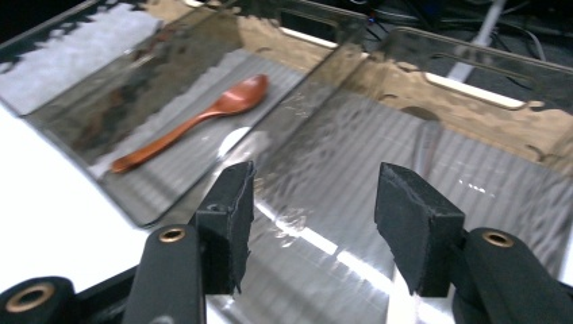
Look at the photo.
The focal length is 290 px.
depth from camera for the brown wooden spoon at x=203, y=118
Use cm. The brown wooden spoon at x=203, y=118 sits about 31.2 centimeters away.
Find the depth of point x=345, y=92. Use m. It's about 0.235 meters away.
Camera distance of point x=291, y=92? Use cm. The depth is 22.2 centimeters.
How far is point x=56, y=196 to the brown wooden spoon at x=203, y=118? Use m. Around 0.163 meters, point to point.
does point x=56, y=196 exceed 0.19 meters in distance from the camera yes
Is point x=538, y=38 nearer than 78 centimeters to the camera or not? no
